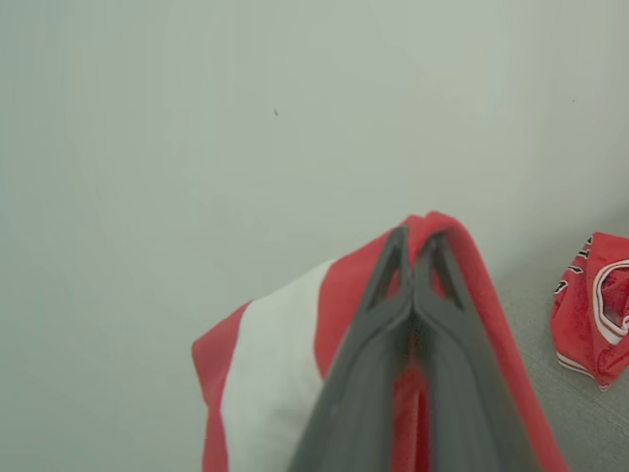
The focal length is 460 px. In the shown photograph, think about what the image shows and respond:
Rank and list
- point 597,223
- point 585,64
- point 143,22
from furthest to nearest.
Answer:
point 597,223 → point 585,64 → point 143,22

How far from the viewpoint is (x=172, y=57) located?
0.491 metres

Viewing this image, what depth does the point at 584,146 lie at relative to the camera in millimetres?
813

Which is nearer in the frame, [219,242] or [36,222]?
[36,222]

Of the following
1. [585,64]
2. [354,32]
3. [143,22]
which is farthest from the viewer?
[585,64]

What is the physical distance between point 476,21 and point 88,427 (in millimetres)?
727

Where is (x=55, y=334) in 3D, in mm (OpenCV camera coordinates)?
(-268, 104, 533)

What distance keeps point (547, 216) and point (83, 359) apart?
0.778m

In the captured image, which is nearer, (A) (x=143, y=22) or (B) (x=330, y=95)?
(A) (x=143, y=22)

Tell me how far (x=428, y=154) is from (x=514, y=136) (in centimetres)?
18.7

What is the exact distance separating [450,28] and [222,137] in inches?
13.74

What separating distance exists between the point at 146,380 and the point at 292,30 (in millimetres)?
447

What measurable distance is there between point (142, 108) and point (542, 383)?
51.8 cm

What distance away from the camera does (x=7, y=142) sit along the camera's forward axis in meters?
0.463

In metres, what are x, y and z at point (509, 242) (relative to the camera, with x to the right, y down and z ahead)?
(0.365, 0.013, 0.801)

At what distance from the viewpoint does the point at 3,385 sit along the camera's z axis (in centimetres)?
52.8

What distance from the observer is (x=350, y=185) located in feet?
2.046

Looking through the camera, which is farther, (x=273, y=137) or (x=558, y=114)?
(x=558, y=114)

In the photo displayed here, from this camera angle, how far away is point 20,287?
507mm

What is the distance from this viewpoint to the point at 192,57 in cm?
49.9

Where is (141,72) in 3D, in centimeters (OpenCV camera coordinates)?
(-16.8, -16.4, 48.5)

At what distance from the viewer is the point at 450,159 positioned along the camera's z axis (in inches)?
26.91

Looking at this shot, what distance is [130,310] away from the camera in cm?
55.9
